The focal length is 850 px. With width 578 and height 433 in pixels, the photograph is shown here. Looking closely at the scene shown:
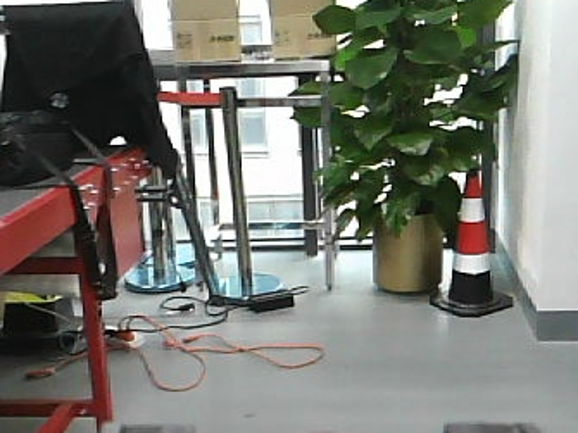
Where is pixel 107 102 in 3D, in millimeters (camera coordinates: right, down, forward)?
(-507, -319, 2436)

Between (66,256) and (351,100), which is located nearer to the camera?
(66,256)

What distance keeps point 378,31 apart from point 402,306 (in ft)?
3.303

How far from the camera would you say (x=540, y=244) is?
8.863 feet

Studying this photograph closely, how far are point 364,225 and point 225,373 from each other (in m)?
0.821

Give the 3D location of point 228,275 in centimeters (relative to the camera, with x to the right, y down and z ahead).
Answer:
(-24.3, 23.8, 344.1)

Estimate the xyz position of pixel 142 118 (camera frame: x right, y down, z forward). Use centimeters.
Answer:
(-41.8, -28.1, 247.4)

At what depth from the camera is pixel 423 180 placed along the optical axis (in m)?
2.986

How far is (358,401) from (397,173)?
3.074 ft

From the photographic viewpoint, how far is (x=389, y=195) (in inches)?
121.82

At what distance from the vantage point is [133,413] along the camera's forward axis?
8.280 ft

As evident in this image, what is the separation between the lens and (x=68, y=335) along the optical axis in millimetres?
2891

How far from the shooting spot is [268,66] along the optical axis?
3098 millimetres

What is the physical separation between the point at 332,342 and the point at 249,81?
3.627 ft

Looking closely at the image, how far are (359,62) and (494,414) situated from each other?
1.241 m

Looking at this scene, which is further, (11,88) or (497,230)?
(497,230)

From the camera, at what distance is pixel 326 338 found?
2.942 meters

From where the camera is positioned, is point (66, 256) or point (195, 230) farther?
point (195, 230)

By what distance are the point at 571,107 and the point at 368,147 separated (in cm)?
71.9

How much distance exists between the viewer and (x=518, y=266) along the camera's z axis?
3.050 metres

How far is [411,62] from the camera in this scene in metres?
2.970
